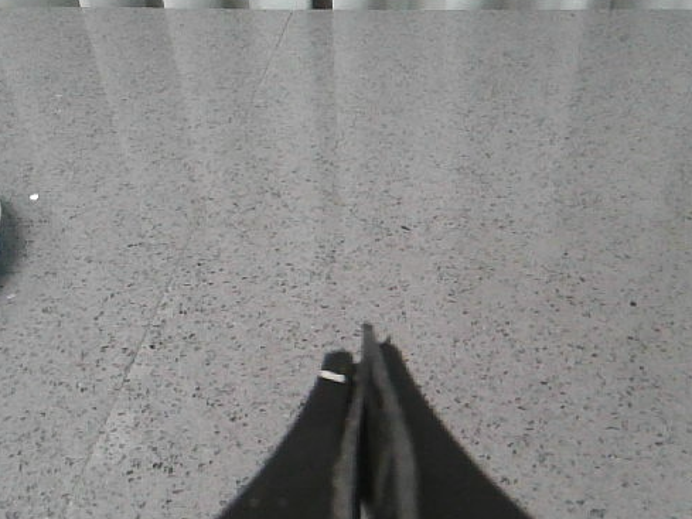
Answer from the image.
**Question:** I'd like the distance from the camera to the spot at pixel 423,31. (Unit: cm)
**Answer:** 63.4cm.

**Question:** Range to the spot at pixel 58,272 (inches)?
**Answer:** 15.1in.

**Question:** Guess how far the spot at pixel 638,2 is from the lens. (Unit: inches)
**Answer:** 26.4in.

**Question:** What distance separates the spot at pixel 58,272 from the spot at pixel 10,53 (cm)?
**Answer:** 34.0cm.

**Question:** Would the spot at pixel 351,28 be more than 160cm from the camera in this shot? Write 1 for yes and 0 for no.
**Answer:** 0

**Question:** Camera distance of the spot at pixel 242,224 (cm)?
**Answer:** 41.1cm.

